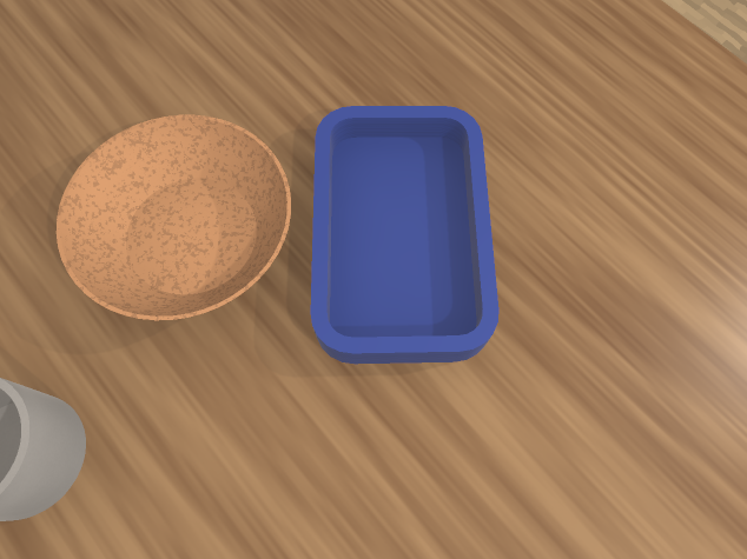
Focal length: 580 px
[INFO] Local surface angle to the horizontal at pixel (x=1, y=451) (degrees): 0
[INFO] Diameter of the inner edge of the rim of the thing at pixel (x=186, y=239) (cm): 9.5
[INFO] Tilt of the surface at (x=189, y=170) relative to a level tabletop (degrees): 46
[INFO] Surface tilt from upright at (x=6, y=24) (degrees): 90
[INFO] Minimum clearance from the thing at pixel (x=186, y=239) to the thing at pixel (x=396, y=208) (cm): 1.1
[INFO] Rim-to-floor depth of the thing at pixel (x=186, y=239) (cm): 2.4
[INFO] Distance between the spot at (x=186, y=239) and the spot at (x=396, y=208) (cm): 9.8
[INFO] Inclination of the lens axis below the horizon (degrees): 69
